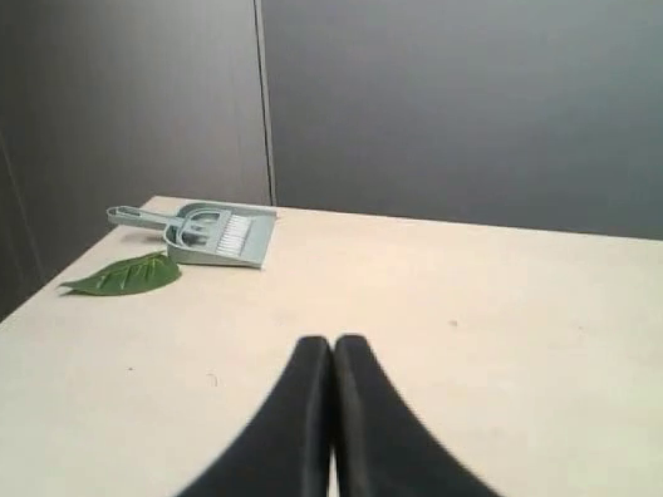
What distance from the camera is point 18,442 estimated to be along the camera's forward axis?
1.417 feet

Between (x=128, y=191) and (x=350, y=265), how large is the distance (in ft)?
2.071

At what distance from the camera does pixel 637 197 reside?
91.2 cm

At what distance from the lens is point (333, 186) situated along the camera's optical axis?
3.360 ft

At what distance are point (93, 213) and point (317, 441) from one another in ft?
3.877

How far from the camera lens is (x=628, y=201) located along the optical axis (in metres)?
0.918

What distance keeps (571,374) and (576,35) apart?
0.519 meters

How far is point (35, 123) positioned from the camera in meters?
1.103

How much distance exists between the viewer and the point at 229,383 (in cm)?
48.3

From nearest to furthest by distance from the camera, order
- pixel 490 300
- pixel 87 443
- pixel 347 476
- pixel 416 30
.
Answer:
pixel 347 476
pixel 87 443
pixel 490 300
pixel 416 30

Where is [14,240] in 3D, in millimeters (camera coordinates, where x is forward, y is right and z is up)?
(1270, -648, 17)

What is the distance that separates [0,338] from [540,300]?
47.8cm

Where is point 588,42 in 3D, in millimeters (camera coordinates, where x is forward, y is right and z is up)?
(816, 339, 273)

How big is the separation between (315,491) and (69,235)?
4.118 feet

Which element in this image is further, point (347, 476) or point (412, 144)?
point (412, 144)

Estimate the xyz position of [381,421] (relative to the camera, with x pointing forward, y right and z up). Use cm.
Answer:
(8.6, 0.7, -2.3)

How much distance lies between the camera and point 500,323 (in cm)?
54.7

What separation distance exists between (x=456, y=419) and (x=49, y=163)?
965mm

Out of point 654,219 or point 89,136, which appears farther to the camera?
point 89,136

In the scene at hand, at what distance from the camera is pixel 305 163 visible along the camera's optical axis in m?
1.015

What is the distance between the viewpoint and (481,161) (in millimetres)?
937

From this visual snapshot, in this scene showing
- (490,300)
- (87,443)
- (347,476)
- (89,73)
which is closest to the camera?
(347,476)
